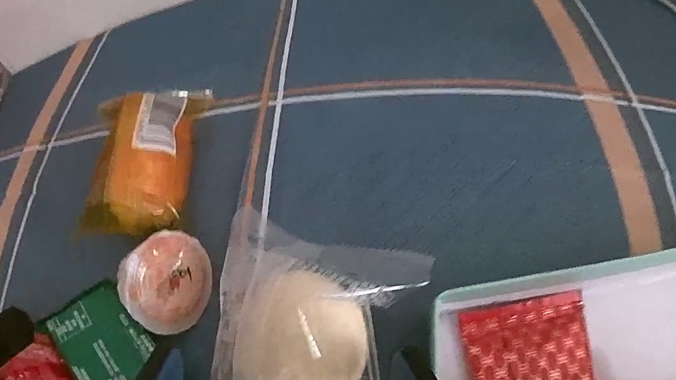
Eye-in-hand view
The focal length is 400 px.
Can you confirm whether the round peach jelly cup is wider than 100 mm? Return JSON.
Answer: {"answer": false}
where is the round peach jelly cup at <167, 289> relative to the orange cake packet at <148, 160> in camera left/right, up/down, forward/back terms? Use millimeters. Positive means right and up and forward. Return JSON.
Answer: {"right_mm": 14, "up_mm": -65, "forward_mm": -10}
